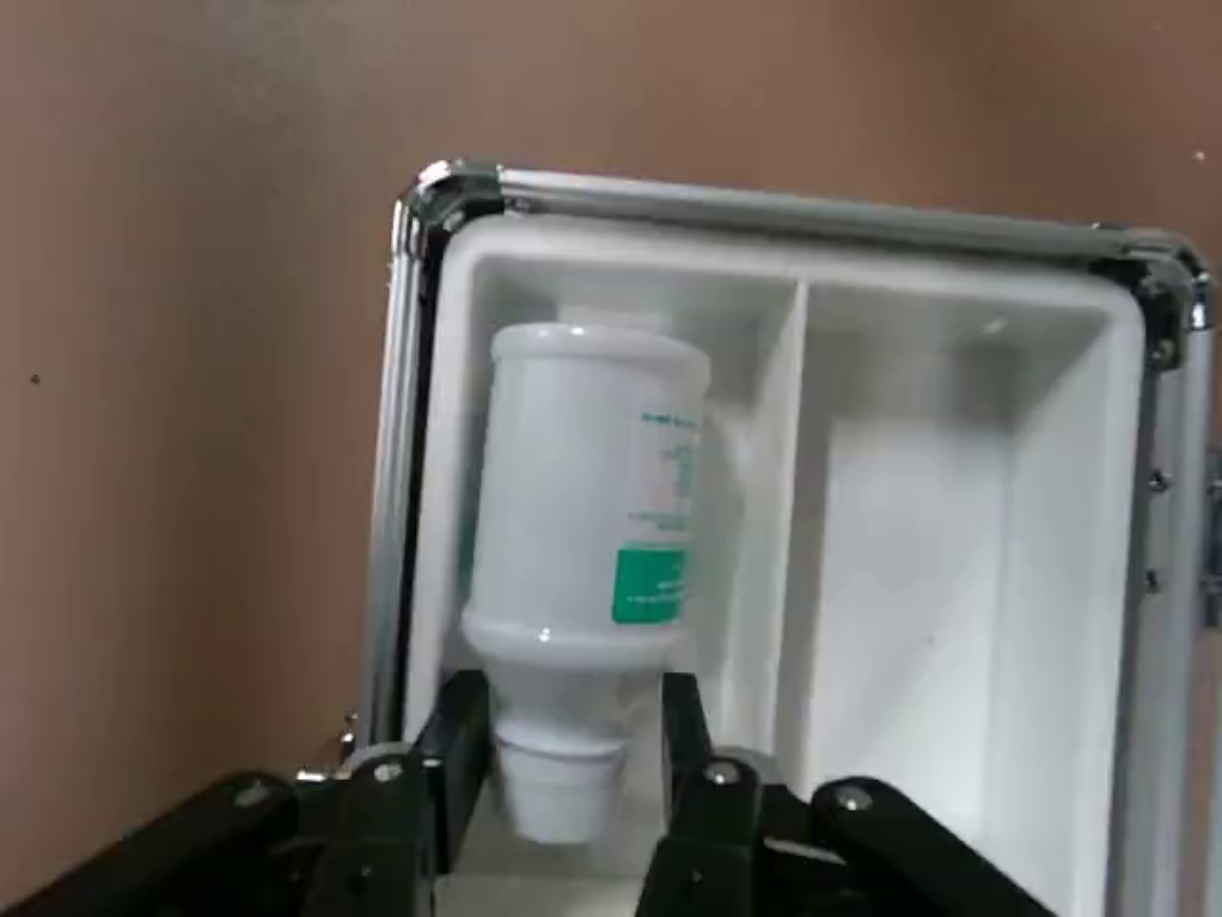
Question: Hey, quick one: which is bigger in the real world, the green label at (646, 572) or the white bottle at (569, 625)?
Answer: The white bottle.

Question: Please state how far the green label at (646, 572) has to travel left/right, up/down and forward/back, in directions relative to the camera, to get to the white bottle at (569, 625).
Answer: 1.4 centimetres to the left; 0.9 centimetres down; 0.4 centimetres back.

